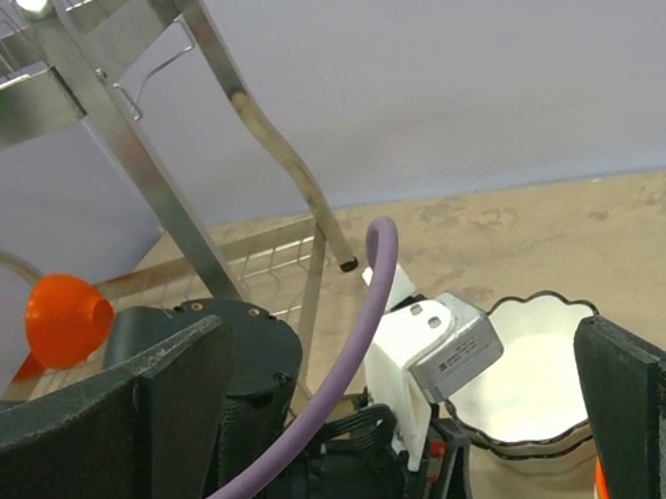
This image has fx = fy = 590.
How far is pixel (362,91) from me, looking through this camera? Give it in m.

0.751

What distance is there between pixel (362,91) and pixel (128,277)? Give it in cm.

38.6

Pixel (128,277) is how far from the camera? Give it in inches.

31.6

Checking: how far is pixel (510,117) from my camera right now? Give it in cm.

69.3

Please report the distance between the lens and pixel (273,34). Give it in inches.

29.5

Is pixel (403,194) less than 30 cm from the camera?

no

